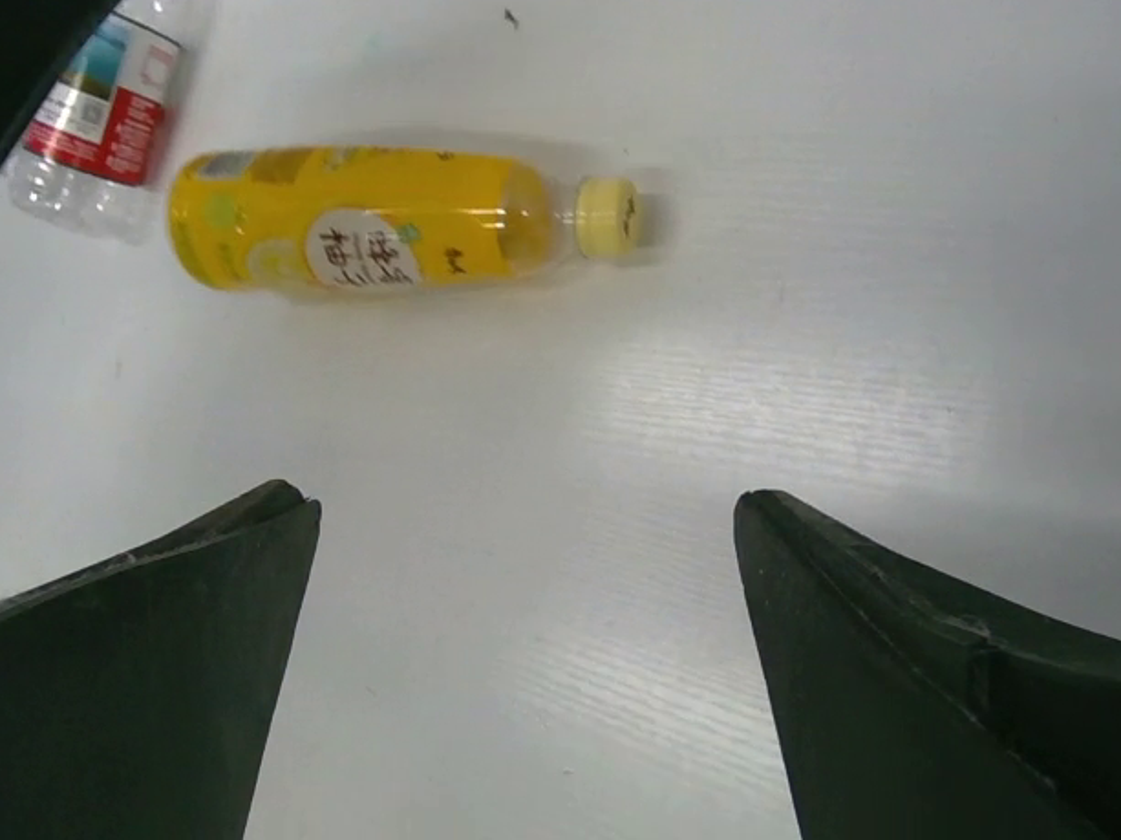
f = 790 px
Quick one: is the yellow bottle under 0.03m wide? (yes/no)
Answer: No.
Give the depth of the yellow bottle relative to the camera.
Answer: I'd estimate 0.32m.
